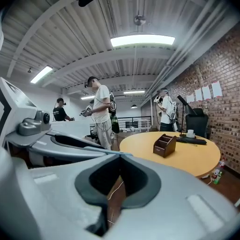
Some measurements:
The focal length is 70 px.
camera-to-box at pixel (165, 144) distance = 44 centimetres
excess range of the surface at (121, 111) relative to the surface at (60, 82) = 230 centimetres
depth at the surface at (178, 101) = 210 centimetres
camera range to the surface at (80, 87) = 345 centimetres
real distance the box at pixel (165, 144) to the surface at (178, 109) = 259 centimetres
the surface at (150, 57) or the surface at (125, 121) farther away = the surface at (125, 121)
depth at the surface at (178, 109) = 217 centimetres
